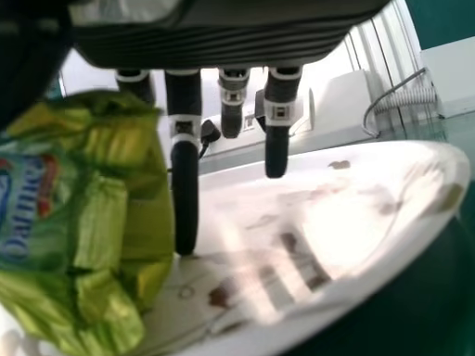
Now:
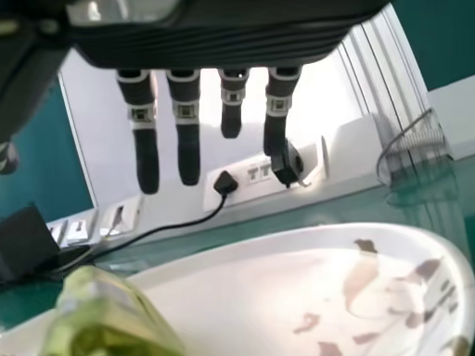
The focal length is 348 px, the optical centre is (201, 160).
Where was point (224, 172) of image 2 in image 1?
[207, 121]
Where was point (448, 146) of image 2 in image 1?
[440, 105]
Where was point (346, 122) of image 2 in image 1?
[336, 76]
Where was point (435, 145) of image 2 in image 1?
[426, 103]
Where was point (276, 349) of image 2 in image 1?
[222, 242]
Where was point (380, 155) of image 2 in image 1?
[369, 108]
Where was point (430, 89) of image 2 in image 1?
[424, 48]
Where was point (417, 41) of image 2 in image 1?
out of view
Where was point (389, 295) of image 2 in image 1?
[360, 195]
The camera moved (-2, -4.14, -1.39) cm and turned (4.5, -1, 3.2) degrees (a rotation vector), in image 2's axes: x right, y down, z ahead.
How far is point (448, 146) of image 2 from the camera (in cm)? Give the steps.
In image 1: (440, 105)
Lens distortion: too large to triangulate
Depth: about 40.5 cm
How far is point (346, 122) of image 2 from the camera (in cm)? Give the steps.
In image 1: (336, 76)
Lens distortion: too large to triangulate
Depth: about 53.2 cm
